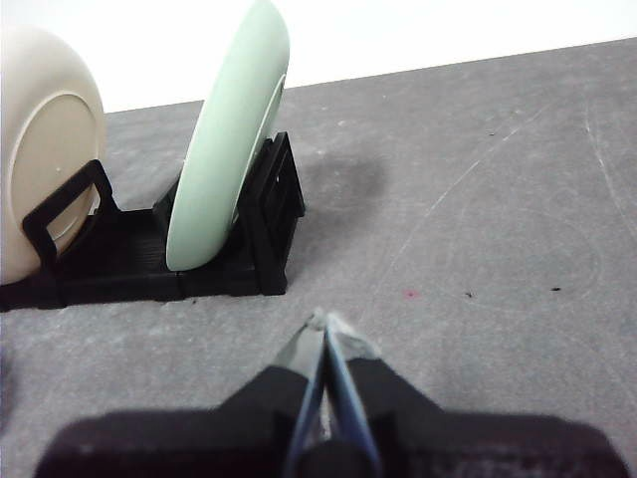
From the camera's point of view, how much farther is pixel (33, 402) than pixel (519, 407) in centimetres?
6 centimetres.
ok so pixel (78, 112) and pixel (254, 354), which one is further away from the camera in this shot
Pixel (78, 112).
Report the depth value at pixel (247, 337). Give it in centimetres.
30 centimetres.
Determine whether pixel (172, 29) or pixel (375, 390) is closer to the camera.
Pixel (375, 390).
